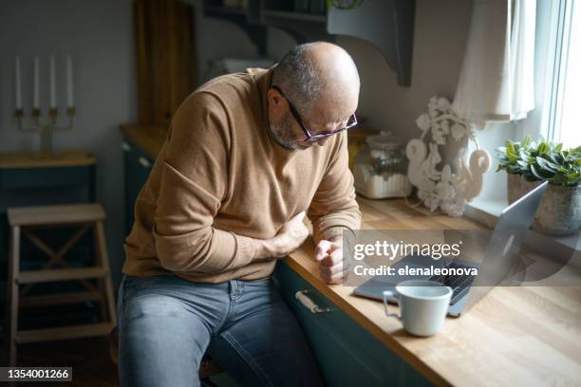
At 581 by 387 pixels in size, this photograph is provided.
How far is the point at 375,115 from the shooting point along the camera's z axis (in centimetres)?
245

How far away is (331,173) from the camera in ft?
5.93

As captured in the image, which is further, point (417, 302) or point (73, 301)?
point (73, 301)

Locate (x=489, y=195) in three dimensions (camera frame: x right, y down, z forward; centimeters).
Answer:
(58, 1, 199)

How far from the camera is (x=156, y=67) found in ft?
11.3

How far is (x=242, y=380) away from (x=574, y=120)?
109cm

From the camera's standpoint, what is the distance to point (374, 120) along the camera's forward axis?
96.7 inches

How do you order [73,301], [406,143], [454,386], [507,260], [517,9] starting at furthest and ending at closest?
[73,301] → [406,143] → [517,9] → [507,260] → [454,386]

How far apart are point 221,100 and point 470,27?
0.74m

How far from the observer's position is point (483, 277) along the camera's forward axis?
4.58 ft

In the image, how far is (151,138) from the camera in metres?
3.03

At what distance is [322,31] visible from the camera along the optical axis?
2.52m

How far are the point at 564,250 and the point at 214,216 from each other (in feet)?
2.70

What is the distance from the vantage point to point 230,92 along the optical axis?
157cm

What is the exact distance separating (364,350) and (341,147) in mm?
597

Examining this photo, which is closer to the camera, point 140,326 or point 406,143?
point 140,326

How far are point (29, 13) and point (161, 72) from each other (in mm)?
667

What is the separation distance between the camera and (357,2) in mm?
2104

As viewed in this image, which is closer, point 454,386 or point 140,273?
point 454,386

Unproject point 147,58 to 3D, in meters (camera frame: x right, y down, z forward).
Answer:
(-0.72, -0.68, 3.43)

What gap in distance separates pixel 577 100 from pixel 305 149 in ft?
2.41

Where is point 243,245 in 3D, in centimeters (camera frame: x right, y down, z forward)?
(-11, 12, 162)

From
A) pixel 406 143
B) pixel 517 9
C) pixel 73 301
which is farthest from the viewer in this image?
pixel 73 301
